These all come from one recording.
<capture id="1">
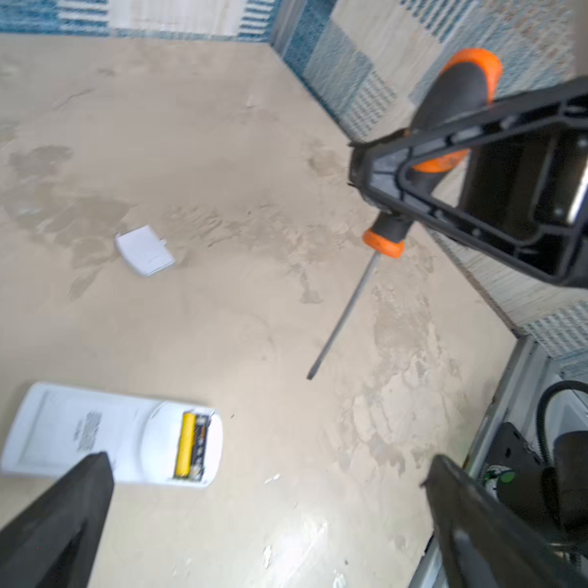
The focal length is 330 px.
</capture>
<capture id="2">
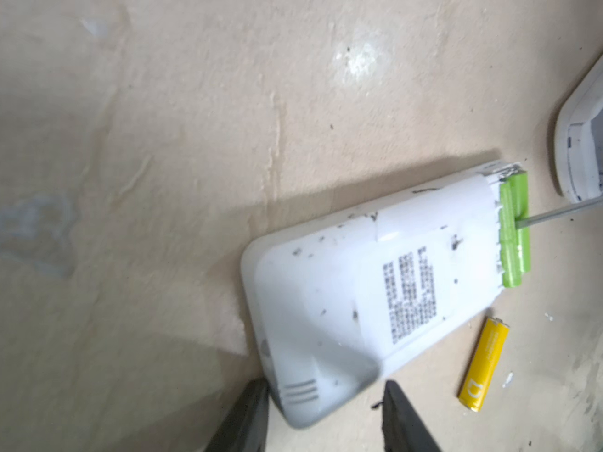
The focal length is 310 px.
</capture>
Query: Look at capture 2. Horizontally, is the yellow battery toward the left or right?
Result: Right
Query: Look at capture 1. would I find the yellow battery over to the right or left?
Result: Left
